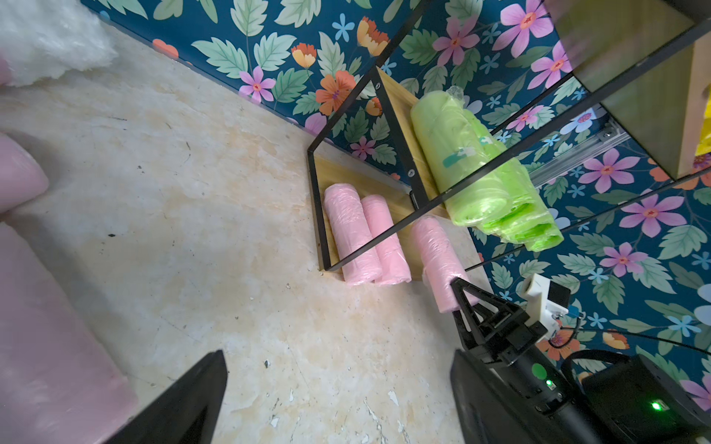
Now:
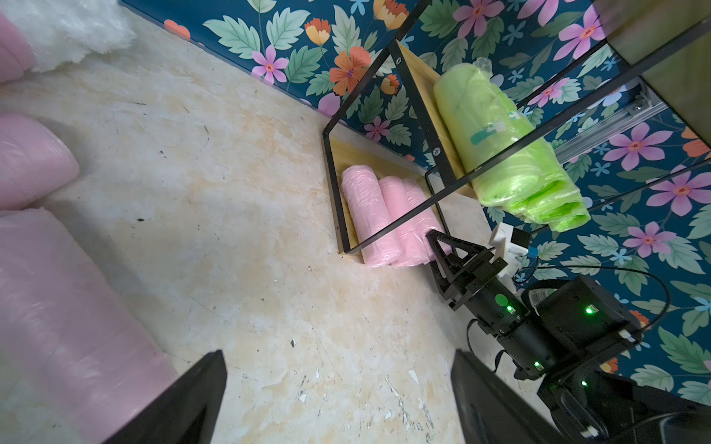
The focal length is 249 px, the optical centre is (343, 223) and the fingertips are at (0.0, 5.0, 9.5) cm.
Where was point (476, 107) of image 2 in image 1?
[448, 132]
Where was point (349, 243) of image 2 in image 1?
[329, 260]
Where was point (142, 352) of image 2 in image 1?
[99, 374]
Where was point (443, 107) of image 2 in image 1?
[418, 131]
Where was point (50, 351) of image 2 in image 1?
out of view
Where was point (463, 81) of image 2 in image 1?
[437, 107]
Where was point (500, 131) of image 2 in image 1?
[470, 155]
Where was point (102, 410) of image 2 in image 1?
[50, 438]
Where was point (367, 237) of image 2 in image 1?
[347, 254]
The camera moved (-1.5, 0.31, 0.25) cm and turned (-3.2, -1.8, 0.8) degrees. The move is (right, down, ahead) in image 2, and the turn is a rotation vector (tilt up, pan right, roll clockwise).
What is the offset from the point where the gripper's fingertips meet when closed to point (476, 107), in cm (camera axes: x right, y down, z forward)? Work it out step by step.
Same point in image 1: (448, 132)
Lens distortion: small
Corrected for the turn = (448, 132) rotated by (3.2, 1.8, -0.8) degrees = (458, 113)
Parallax in x = 458 - 476 = -18 px
Pixels from centre = 458 - 343 = 115 px
Depth = (focal length · move right - pixels from centre · move ahead) / parallax = (249 · (-1.5) - 115 · 0.25) / (-18) = (-373.5 - 28.75) / (-18) = -402.25 / (-18) = 22.3 cm
Right of the camera ≈ 11.9 cm
Down from the camera ≈ -9.9 cm
Offset = (right, down, depth) - fingertips = (11.9, -9.9, 22.3) - (0.0, 5.0, 9.5) = (11.9, -14.9, 12.8) cm
Between the fingers? no
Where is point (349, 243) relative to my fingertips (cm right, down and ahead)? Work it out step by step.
Same point in image 1: (329, 260)
Lens distortion: small, but non-square pixels can throw off triangulation
Depth ≈ 33.9 cm
Right of the camera ≈ 0.7 cm
Down from the camera ≈ 2.5 cm
Offset = (right, down, depth) - fingertips = (0.7, 2.5, 33.9) - (0.0, 5.0, 9.5) = (0.7, -2.5, 24.4) cm
Between the fingers? no
